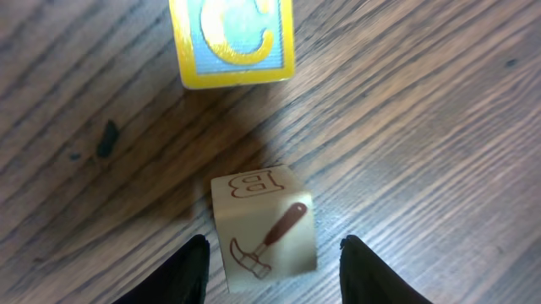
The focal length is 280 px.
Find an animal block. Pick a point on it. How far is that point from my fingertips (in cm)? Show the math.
Where the fingertips would meet: at (268, 249), depth ≈ 9.5 cm
Animal block: at (233, 33), depth ≈ 6.6 cm
Ahead = object depth − fingertip depth = 6.6 − 9.5 = -2.9 cm
Right of the fingertips ≈ -0.8 cm
Down from the fingertips ≈ -6.3 cm
Straight-line distance = √(ahead² + right² + down²) = √((-2.9)² + (-0.8)² + (-6.3)²) = 7.0 cm
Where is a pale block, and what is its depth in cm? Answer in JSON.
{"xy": [262, 198], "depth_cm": 8.3}
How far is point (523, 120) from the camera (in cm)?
13.4
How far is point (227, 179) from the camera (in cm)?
10.1
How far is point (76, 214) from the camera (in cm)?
9.8
